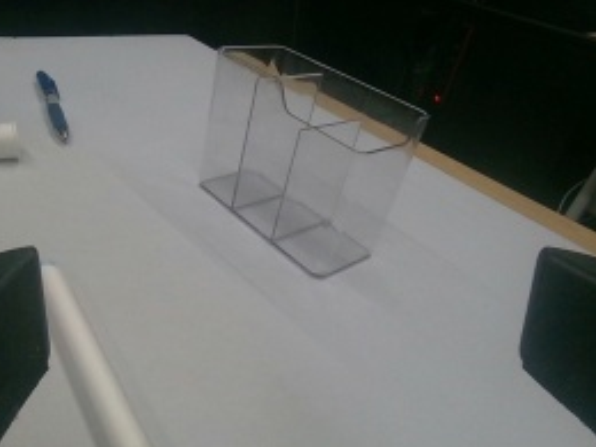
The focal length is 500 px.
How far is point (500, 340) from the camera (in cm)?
28.5
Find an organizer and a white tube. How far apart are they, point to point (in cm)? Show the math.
Organizer: at (312, 140), depth ≈ 27.3 cm
White tube: at (72, 338), depth ≈ 22.6 cm
Offset in the image plane ≈ 15.2 cm
Depth offset = 27.3 - 22.6 = 4.7 cm
Straight-line distance = sqrt(offset in the image plane^2 + depth offset^2) = sqrt(15.2^2 + 4.7^2) = 15.9 cm
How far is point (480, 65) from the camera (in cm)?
191.4
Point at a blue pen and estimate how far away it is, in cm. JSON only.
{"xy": [49, 88], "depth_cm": 45.5}
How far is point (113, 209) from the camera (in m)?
0.327
